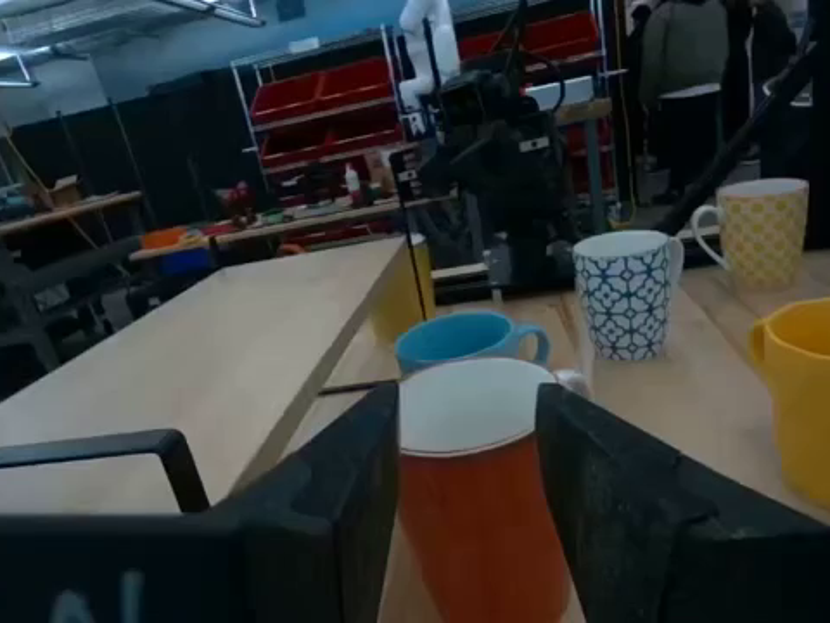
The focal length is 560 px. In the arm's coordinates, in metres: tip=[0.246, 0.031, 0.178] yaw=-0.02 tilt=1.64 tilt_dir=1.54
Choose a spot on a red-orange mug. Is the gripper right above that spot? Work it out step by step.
Red-orange mug: at (466, 494)
Where the gripper would land: (511, 600)
Error right in the picture ~ -0.010 m
Error up in the picture ~ 0.099 m
Picture right, in the arm's axes = (cos(yaw), sin(yaw)) = (cos(-0.02), sin(-0.02)) = (1.000, -0.020)
Picture up, in the arm's axes = (-sin(yaw), cos(yaw)) = (0.020, 1.000)
Move = error right * picture right + error up * picture up = -0.010 * (1.000, -0.020) + 0.099 * (0.020, 1.000) = (-0.008, 0.099) m
Goal = tip + move = (0.246, 0.031) + (-0.008, 0.099) = (0.238, 0.130) m
Distance to move = sqrt((-0.008)**2 + 0.099**2) = 0.099 m
Lined up (within 0.02 m)? 0.099 >= 0.02, so no
